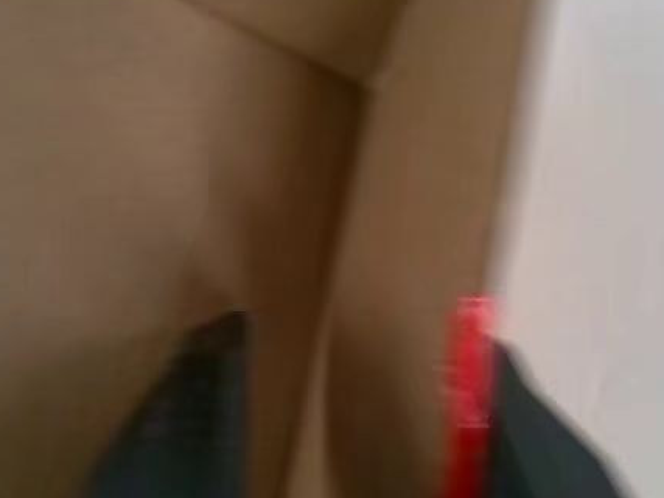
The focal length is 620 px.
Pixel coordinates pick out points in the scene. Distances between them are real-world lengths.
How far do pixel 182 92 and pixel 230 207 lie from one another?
25 millimetres

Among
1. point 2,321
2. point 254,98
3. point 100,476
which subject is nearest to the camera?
point 100,476

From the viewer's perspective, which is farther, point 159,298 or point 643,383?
point 643,383

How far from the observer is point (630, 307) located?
0.485 ft

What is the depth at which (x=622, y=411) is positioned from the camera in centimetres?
14.2

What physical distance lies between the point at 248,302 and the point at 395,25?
0.059 m

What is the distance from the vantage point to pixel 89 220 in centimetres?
10.4

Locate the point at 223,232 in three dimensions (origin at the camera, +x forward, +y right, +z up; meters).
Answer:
(0.113, -0.020, 0.003)

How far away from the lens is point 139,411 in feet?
0.216

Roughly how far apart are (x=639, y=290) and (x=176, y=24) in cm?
12.0

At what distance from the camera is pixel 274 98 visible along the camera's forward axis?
0.124m

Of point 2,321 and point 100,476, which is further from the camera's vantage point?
point 2,321

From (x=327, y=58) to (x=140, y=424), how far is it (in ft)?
0.290

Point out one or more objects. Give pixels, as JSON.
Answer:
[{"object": "red tape", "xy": [464, 436]}]

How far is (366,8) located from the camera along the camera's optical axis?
4.63 inches

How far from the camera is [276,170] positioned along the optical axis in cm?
12.0

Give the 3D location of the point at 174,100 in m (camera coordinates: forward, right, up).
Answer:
(0.117, -0.030, 0.028)

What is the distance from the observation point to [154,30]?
11.9 cm
